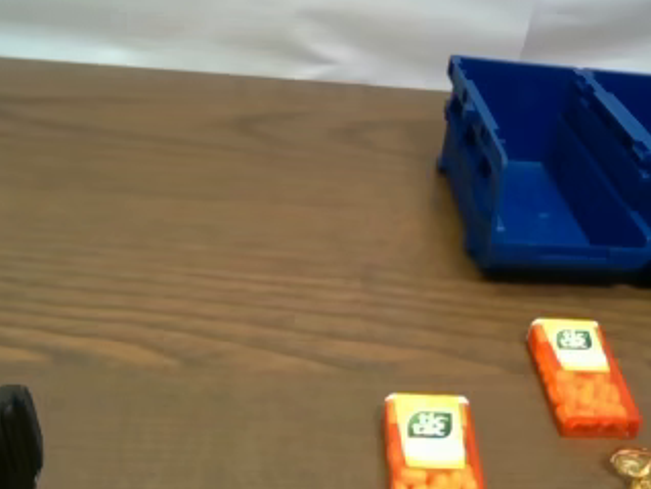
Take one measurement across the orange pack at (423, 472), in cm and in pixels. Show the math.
Actual size ~ 4.0 cm
Endpoints: (387, 476), (480, 466)
Size in the image = sqrt((480 - 387)**2 + (476 - 466)**2) = 94 px
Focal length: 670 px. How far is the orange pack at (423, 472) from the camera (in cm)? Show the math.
Depth = focal length * actual size / size in the image = 670 * 4.0 / 94 = 28.5 cm
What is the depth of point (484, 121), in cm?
39.1
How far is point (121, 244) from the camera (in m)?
0.392
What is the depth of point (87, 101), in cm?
54.0
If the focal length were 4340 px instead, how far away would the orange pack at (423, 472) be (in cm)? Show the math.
Depth = focal length * actual size / size in the image = 4340 * 4.0 / 94 = 184.7 cm
